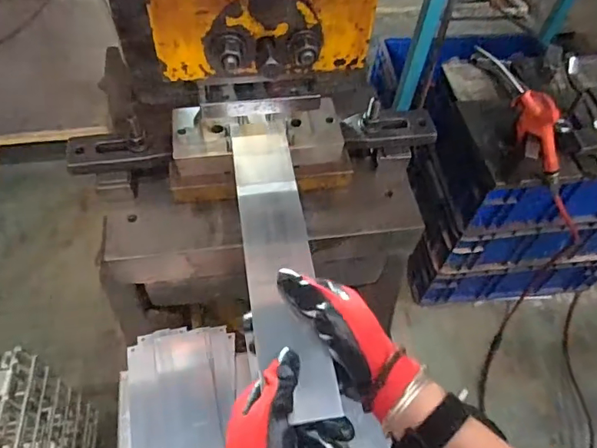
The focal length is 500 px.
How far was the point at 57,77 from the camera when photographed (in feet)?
4.71

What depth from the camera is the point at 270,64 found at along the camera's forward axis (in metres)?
0.37

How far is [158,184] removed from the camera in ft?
1.90

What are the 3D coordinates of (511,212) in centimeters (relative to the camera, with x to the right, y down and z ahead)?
(40.4, -2.2, 95.4)

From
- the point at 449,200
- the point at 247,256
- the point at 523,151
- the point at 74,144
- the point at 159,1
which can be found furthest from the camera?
the point at 449,200

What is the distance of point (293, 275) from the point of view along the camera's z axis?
1.440 feet

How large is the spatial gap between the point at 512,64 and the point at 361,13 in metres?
0.74

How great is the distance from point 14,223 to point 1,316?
27.0 centimetres

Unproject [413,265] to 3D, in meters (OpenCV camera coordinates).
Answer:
(0.288, 0.104, 1.251)

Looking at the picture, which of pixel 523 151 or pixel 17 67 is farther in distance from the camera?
pixel 17 67

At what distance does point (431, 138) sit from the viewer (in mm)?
605

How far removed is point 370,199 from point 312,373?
0.851ft

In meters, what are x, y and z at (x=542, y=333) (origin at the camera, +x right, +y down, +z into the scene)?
(0.602, 0.270, 1.245)

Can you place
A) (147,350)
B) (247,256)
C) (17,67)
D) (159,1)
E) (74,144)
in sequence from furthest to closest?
(17,67) → (147,350) → (74,144) → (247,256) → (159,1)

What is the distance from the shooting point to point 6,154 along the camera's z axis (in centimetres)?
139.0

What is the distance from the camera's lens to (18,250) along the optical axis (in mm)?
1280

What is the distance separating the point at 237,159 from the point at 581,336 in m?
1.09

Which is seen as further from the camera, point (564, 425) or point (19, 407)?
point (564, 425)

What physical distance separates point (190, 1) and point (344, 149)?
0.901 ft

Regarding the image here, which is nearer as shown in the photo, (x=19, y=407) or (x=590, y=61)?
(x=19, y=407)

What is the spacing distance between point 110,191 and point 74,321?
0.77 meters

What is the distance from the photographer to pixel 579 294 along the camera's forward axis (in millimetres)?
1305

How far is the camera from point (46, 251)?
128.5cm
